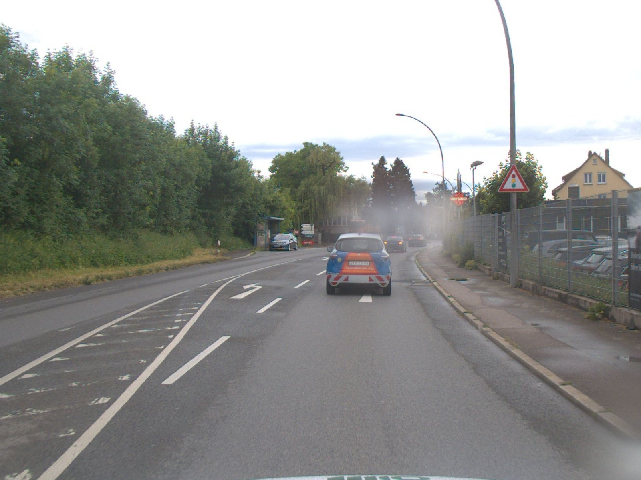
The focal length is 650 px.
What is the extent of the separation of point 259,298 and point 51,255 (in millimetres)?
9516

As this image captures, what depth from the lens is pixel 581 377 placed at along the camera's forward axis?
669cm

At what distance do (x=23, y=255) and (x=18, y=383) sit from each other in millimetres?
14437

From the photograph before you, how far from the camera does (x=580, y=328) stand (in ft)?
32.5

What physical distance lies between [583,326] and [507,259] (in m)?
10.1

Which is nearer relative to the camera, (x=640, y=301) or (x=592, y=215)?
(x=640, y=301)

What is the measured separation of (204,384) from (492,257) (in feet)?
60.7

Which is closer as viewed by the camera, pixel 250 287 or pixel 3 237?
pixel 250 287

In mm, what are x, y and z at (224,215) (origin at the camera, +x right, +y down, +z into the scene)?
(-6973, -1661, 47092)

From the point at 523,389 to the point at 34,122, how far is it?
20375mm

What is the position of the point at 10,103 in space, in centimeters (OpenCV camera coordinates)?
(-945, -396, 2008)

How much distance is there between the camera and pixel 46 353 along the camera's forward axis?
829 cm

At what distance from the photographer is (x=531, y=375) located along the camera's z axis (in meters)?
7.21

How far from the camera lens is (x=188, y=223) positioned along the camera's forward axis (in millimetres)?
42980

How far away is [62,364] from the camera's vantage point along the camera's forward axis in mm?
7590

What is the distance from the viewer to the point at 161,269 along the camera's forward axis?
1036 inches

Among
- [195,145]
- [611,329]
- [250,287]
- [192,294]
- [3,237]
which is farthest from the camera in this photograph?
[195,145]

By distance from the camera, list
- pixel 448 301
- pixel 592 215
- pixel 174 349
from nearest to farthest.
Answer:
pixel 174 349, pixel 592 215, pixel 448 301

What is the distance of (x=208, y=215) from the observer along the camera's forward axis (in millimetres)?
47885

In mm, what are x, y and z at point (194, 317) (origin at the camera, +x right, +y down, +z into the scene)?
(-2285, 1331, 11803)

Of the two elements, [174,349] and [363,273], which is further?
[363,273]

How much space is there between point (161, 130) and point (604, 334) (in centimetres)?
2983

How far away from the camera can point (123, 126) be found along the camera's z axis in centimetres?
3002
